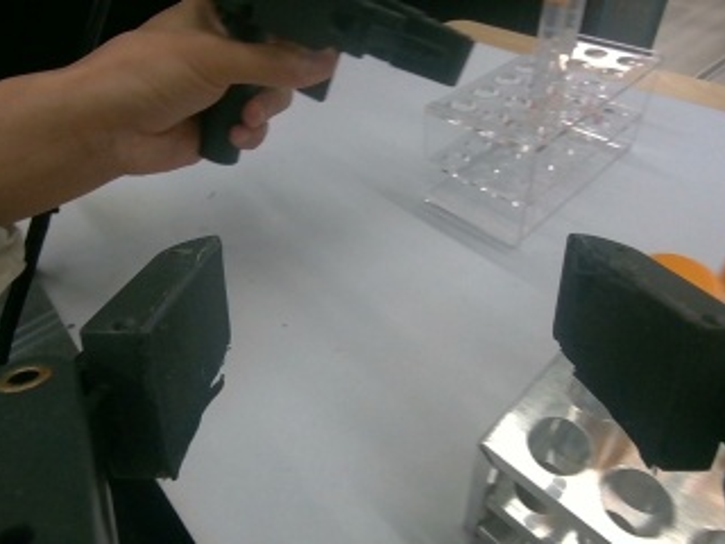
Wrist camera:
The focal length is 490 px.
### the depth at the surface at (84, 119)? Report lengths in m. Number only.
0.228

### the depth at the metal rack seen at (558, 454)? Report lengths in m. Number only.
0.146

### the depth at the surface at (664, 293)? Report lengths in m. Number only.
0.079

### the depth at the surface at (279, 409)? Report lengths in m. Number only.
0.244

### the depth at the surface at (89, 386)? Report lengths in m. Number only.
0.069

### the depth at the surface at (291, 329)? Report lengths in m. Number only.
0.279

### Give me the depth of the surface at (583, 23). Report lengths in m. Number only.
1.419

